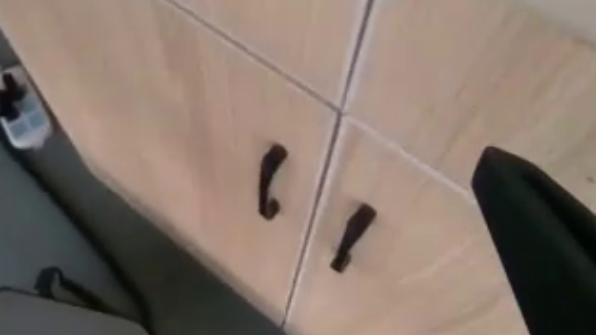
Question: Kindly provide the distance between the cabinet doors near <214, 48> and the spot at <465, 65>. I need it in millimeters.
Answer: My estimate is 175 mm.

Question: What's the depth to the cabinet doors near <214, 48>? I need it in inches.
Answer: Depth: 15.0 in.

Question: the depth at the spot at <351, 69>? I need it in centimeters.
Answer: I'd say 29.9 cm.

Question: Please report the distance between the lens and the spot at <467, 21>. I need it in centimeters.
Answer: Close to 23.3 cm.

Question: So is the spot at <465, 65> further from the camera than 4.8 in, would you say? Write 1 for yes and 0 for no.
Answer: 1

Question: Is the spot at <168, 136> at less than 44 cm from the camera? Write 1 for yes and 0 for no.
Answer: 0

